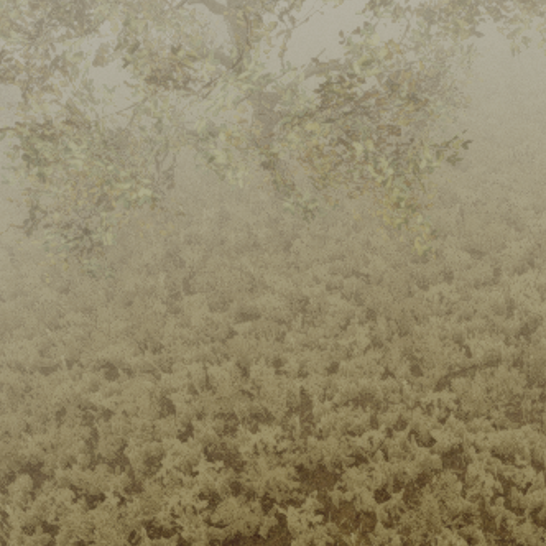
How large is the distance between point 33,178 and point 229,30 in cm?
562

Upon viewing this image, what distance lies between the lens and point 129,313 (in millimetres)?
9846

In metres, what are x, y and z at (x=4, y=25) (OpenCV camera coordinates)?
(-3.59, -3.30, 7.29)

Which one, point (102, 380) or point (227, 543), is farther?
point (102, 380)

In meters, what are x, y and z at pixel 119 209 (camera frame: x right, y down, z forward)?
(-4.23, -1.72, 14.78)

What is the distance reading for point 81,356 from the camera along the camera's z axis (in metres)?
9.87

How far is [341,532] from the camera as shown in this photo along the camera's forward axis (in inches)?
256

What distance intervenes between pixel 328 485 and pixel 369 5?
7112 millimetres

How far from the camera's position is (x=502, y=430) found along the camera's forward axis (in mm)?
7245

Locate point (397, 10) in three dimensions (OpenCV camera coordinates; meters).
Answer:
(2.22, -4.64, 9.44)

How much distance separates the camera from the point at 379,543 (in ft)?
20.6

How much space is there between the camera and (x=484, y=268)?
9626 millimetres

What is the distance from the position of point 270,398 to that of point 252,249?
4758 mm

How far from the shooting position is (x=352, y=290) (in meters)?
10.2

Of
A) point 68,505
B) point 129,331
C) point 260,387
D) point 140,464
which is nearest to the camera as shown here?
point 68,505

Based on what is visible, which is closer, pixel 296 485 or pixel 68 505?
pixel 296 485

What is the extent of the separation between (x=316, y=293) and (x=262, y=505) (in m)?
4.12

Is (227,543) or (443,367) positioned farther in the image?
(443,367)

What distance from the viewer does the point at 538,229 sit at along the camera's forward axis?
33.7ft

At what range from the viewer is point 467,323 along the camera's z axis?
8.62 meters

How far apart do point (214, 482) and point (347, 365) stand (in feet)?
8.79

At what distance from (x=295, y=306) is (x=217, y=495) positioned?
13.1 ft

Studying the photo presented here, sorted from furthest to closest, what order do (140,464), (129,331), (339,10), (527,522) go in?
1. (339,10)
2. (129,331)
3. (140,464)
4. (527,522)
